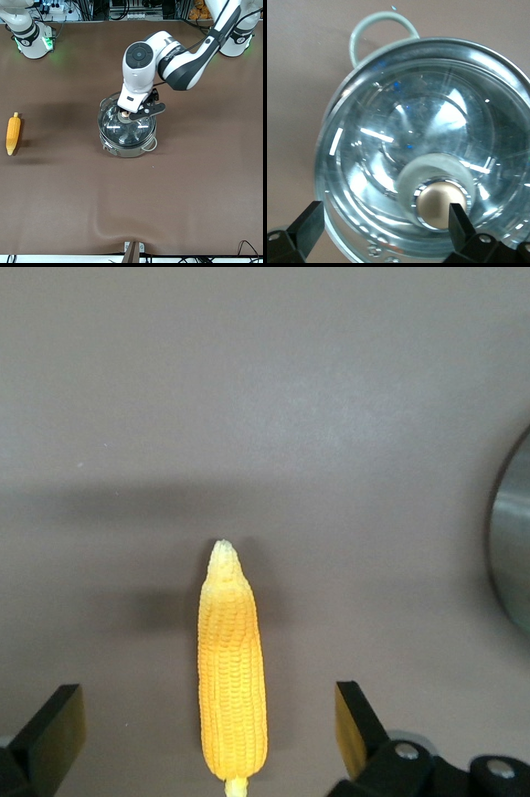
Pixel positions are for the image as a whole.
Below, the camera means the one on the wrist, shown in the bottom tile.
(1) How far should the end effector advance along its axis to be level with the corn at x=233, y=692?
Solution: About 12.9 cm.
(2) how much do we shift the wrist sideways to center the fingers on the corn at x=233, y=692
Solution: Right: 0.8 cm.
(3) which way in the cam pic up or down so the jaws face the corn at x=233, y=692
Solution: Down.
